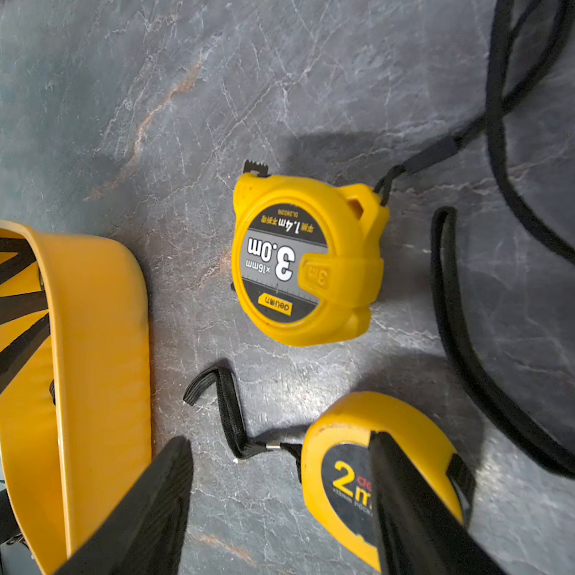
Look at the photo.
fingertip-to-tape measure at [307, 262] lateral offset (inches):
0.4 to the right
the tape measure at [307, 262] depth from viewpoint (inches):
4.3
wrist frame vert delta from the gripper's centerline to the tape measure at [307, 262] (inches):
1.7 up
